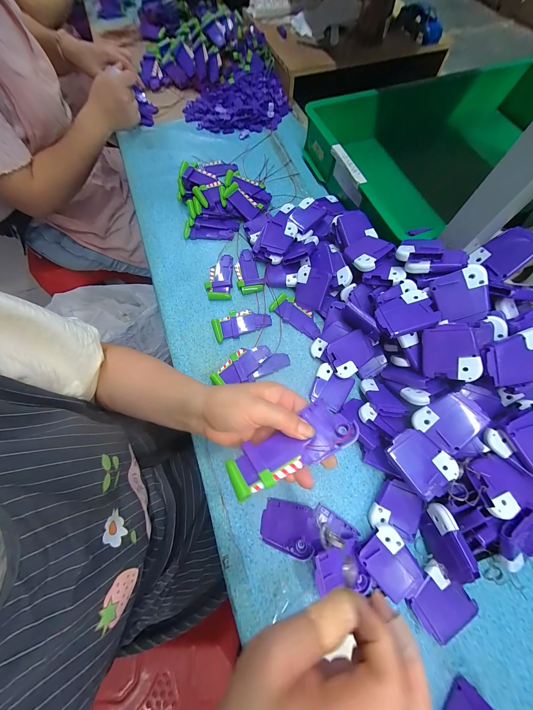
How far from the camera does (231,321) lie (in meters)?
0.381

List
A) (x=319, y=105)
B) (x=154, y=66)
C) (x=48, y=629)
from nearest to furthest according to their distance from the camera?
(x=48, y=629), (x=319, y=105), (x=154, y=66)

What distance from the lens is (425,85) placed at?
18.79 inches

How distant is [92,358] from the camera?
0.270m

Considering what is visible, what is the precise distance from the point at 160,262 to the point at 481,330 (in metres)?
0.469

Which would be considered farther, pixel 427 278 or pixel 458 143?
pixel 458 143

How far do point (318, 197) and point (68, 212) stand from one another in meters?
0.612

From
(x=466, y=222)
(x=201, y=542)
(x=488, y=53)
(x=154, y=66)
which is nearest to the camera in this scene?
(x=466, y=222)

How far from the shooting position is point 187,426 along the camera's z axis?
252 millimetres

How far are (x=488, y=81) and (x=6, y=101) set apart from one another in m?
0.941

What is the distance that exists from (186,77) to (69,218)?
1.495 feet

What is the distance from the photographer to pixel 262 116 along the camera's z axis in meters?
0.545

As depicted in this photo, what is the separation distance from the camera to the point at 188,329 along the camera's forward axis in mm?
382

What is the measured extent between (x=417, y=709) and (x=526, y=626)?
0.257 metres

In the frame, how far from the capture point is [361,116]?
486mm

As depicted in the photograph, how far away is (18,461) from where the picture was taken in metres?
0.176

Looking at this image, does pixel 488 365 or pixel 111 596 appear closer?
pixel 111 596

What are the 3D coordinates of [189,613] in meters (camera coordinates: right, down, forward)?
(-0.123, 0.413, 0.384)

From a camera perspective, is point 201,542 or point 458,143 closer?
point 201,542

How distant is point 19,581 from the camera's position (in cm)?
14.2

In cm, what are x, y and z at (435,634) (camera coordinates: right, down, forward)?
(17.2, 28.5, 24.5)

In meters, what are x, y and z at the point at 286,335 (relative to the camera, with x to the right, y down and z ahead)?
(0.031, -0.030, 0.378)

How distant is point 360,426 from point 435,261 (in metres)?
0.222
